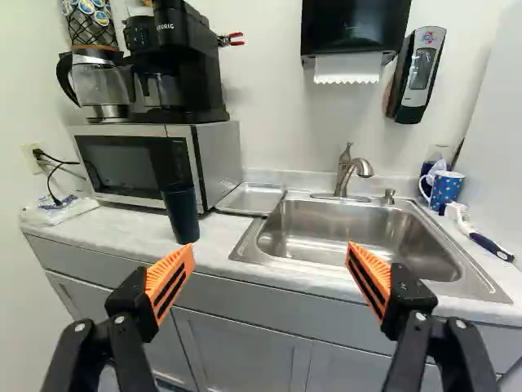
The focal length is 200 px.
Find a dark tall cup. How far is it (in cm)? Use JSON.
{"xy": [178, 196], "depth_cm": 50.6}
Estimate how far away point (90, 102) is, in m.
0.66
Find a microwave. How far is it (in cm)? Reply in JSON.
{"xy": [129, 159], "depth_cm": 67.0}
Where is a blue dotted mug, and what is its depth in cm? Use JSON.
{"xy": [449, 183], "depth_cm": 68.3}
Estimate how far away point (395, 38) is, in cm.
53.5
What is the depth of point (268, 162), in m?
1.00
